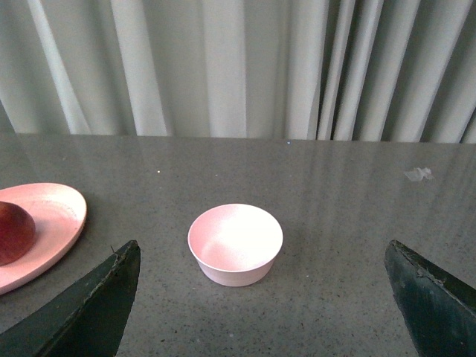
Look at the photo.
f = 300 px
Horizontally, the apple is offset from the gripper to the left.
The bowl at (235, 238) sits 301 millimeters from the gripper's fingertips.
